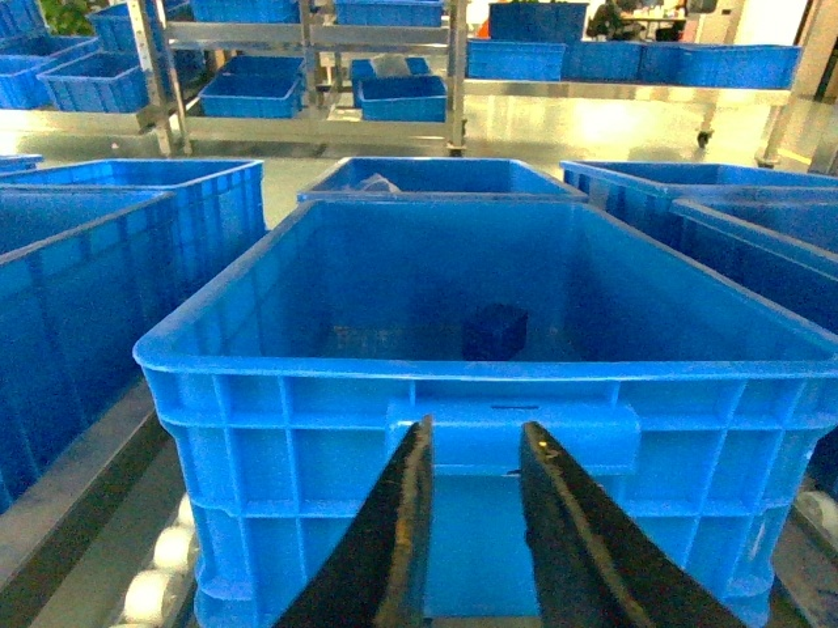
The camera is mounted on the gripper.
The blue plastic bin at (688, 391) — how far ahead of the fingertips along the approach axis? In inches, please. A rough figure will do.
Approximately 4 inches

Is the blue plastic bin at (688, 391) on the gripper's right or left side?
Right

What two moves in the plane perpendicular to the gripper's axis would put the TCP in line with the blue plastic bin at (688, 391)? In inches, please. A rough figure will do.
4 inches to the right, 3 inches down

